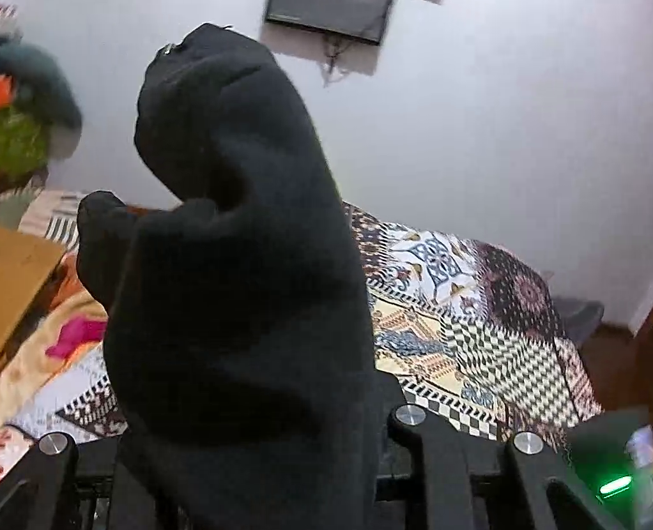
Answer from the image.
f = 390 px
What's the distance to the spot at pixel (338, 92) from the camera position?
approx. 1.25 metres
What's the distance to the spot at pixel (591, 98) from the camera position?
approx. 1.21 metres
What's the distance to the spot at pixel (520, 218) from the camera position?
approx. 1.48 metres
